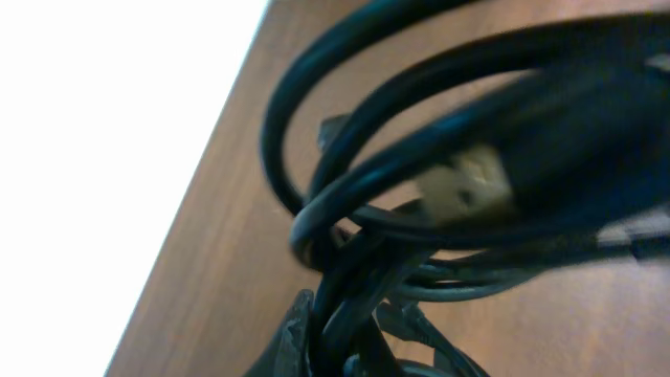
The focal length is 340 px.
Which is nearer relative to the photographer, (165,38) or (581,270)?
(581,270)

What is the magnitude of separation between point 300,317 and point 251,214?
1.525 ft

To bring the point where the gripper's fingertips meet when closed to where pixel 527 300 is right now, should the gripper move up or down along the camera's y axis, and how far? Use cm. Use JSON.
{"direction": "down", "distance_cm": 8.3}

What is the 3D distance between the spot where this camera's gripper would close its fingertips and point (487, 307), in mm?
331

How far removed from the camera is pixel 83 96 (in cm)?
42.8

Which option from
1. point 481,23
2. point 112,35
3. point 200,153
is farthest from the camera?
point 200,153

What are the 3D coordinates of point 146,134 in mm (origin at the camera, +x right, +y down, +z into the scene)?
(-286, -82, 509)

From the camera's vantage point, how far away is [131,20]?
1.502 feet

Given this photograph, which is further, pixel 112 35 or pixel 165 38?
pixel 165 38

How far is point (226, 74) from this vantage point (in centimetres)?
61.7

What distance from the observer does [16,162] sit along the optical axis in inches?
15.16

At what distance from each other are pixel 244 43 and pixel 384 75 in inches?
11.59

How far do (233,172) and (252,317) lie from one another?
233mm

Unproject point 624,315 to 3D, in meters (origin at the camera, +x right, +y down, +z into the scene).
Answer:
(0.276, 0.121, 0.322)

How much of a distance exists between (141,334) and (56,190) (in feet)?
0.837

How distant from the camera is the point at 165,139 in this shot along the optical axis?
0.541 m

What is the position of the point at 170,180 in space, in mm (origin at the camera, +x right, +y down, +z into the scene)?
(-275, -14, 562)

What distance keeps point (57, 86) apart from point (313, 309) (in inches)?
19.16

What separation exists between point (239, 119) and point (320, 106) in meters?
0.158

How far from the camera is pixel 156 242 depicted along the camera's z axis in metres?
0.565

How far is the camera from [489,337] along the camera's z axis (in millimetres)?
357

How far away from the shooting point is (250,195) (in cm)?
53.6

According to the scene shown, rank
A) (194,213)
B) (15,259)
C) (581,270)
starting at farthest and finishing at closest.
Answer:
(194,213) > (15,259) > (581,270)

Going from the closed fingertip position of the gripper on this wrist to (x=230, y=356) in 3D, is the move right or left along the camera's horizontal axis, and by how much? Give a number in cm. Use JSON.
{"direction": "left", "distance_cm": 14.3}

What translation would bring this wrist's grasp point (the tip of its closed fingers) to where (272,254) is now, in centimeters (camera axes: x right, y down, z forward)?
(-8.9, 6.1, 39.1)

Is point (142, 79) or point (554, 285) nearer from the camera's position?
point (554, 285)

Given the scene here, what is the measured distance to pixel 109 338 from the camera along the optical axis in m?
0.527
